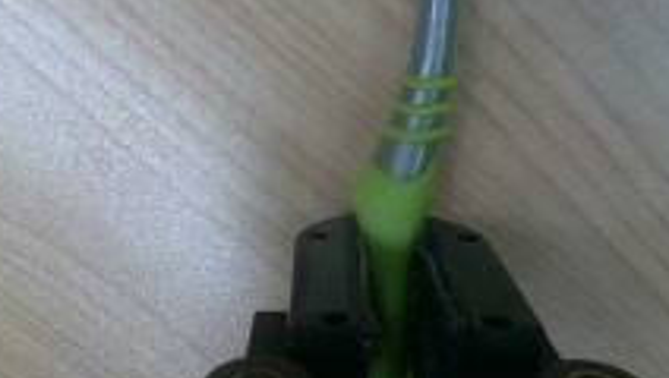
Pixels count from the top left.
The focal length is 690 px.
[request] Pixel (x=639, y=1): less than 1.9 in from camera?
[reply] nope
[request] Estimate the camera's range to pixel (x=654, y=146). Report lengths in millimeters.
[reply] 106 mm
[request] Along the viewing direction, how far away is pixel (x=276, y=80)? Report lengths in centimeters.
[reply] 10.3 cm
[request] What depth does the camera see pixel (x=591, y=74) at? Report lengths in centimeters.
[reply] 10.3 cm
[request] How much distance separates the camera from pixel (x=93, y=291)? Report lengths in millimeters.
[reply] 109 mm
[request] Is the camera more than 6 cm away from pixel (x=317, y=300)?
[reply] yep
